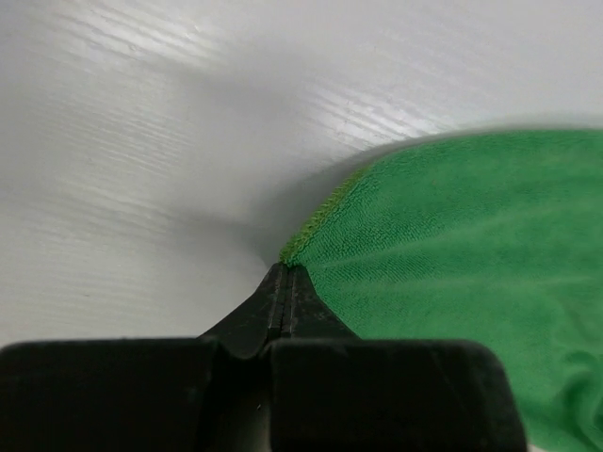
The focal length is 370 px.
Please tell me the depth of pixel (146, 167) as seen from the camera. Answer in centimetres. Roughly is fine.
Looking through the camera, pixel (146, 167) is about 14 centimetres away.
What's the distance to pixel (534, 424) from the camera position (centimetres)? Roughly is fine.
Pixel (534, 424) has a depth from the camera of 20 centimetres.
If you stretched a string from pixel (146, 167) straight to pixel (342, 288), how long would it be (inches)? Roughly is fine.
Taking depth into account, pixel (146, 167) and pixel (342, 288) are 4 inches apart.
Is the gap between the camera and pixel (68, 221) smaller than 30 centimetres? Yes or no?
yes
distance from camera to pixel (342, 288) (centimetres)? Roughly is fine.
Pixel (342, 288) appears at a camera distance of 15 centimetres.
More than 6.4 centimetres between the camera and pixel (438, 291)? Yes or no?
yes
